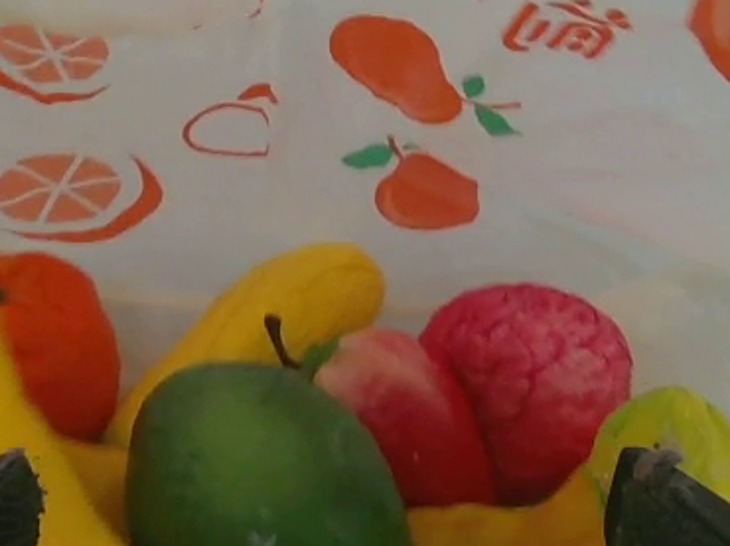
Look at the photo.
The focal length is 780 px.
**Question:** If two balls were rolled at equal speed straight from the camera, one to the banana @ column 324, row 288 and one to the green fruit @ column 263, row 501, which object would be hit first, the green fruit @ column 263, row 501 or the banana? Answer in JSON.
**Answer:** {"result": "the green fruit"}

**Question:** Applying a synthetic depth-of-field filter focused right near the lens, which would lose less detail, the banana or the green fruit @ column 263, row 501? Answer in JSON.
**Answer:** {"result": "the green fruit"}

